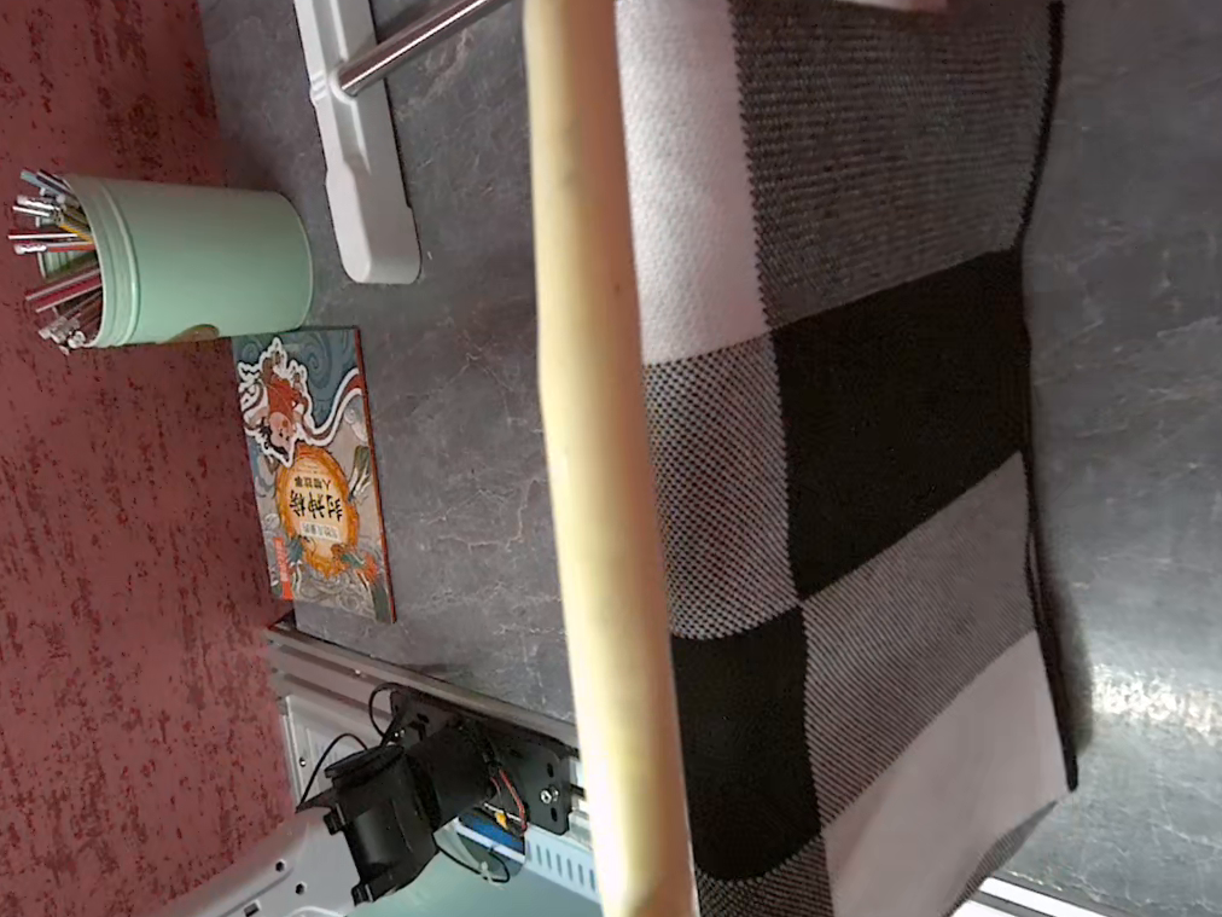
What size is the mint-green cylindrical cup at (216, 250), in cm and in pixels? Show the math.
Physical size ≈ 14.9 cm
Opposite edges: (98, 260), (307, 243)
Size in the image = sqrt((307 - 98)^2 + (260 - 243)^2) = 210 px
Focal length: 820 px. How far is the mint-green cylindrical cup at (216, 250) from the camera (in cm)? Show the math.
Distance from the camera = focal length * physical size / size in the image = 820 * 14.9 / 210 = 58.2 cm
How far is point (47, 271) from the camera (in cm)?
59.5
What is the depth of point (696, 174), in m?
0.197
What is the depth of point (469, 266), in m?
0.555
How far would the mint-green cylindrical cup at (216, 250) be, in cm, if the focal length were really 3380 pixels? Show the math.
Distance from the camera = focal length * physical size / size in the image = 3380 * 14.9 / 210 = 239.8 cm
